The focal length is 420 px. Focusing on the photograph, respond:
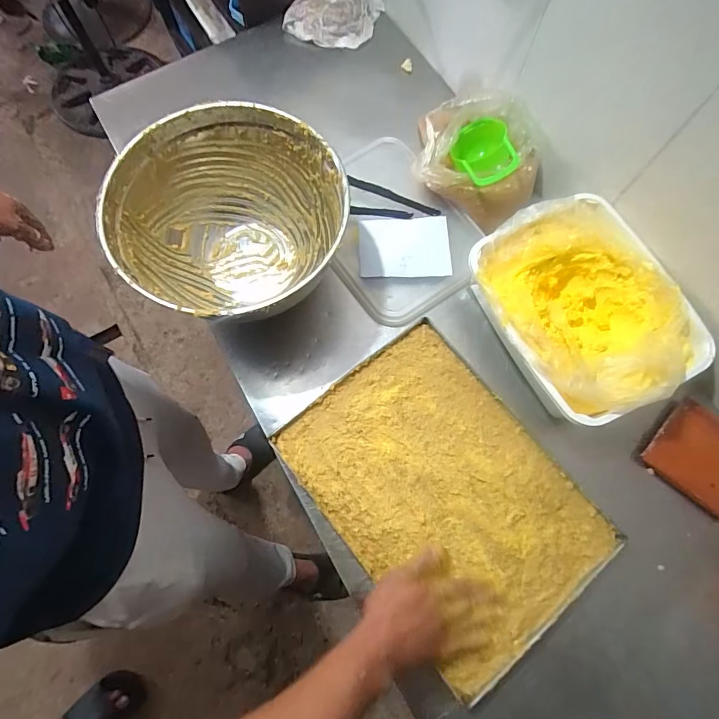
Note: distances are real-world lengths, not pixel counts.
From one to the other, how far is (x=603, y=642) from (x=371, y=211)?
0.713 m

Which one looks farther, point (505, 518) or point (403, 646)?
point (505, 518)

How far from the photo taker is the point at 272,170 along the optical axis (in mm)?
668

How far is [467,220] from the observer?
0.694 m

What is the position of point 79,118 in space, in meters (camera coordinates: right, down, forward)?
(-1.272, -1.099, 1.898)

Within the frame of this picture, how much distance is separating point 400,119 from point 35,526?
0.868m

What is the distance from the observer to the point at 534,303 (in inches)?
23.24

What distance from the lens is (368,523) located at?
0.552m

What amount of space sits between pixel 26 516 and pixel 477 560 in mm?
487

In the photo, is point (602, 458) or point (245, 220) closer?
point (602, 458)

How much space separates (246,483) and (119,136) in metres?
0.997

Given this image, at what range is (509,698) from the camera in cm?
53.2

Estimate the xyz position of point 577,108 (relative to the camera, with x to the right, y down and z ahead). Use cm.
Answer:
(33.0, -38.1, 62.6)

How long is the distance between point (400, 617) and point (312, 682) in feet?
0.356

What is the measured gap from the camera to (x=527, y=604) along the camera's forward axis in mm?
539

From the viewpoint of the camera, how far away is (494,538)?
21.96 inches

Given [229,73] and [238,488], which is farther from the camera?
[238,488]

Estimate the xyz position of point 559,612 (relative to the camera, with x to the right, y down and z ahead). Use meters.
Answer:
(0.256, 0.323, 0.535)

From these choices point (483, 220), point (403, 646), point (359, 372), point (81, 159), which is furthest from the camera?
point (81, 159)

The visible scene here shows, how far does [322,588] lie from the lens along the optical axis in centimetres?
129.2

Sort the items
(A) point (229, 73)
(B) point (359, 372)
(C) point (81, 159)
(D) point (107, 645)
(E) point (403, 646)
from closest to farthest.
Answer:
(E) point (403, 646) → (B) point (359, 372) → (A) point (229, 73) → (D) point (107, 645) → (C) point (81, 159)

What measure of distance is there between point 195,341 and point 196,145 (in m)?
0.989

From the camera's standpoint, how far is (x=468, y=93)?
671mm
